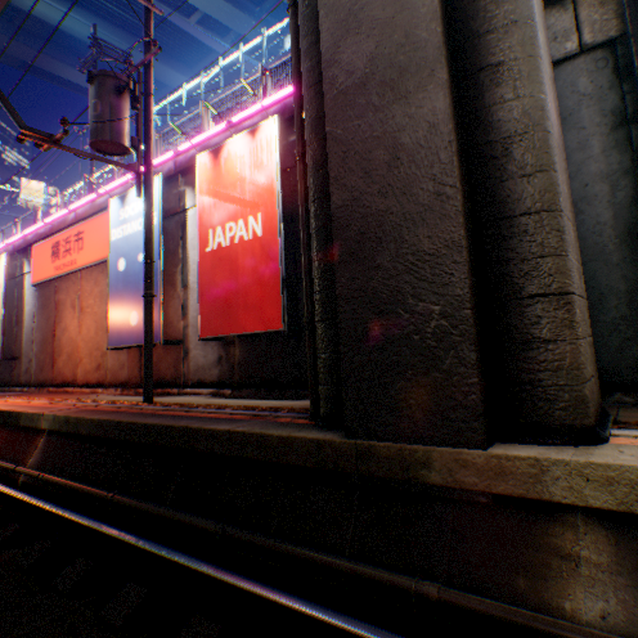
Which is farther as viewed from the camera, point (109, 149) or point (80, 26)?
point (80, 26)

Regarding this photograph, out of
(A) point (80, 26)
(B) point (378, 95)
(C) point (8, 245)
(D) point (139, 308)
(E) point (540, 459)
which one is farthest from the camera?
(A) point (80, 26)

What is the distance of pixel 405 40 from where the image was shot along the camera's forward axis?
13.4 feet

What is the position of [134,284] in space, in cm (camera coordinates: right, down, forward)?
(-492, -97, 1148)

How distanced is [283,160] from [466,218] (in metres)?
6.10

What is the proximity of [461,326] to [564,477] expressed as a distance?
4.67ft

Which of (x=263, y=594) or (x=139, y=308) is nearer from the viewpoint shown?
(x=263, y=594)

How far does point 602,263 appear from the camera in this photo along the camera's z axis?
17.1ft

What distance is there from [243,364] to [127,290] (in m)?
4.45

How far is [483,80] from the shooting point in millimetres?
3938

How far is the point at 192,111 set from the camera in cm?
3010

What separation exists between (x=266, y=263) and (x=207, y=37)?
43677 mm

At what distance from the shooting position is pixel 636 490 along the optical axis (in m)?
2.87

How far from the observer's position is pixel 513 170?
3772 millimetres

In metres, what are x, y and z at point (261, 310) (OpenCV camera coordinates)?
(-1.11, -0.20, 8.36)

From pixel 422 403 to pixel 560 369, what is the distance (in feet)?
4.18

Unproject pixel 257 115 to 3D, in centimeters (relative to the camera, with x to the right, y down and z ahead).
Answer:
(-150, -510, 1002)

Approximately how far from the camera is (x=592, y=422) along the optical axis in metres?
3.58

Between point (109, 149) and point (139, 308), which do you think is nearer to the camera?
point (109, 149)

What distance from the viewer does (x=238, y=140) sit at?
8.92 meters

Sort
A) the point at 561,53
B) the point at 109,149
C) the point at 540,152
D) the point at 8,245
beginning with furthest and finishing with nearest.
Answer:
the point at 8,245 → the point at 109,149 → the point at 561,53 → the point at 540,152

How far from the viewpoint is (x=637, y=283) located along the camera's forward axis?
4.97 meters

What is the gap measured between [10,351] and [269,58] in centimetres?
3691
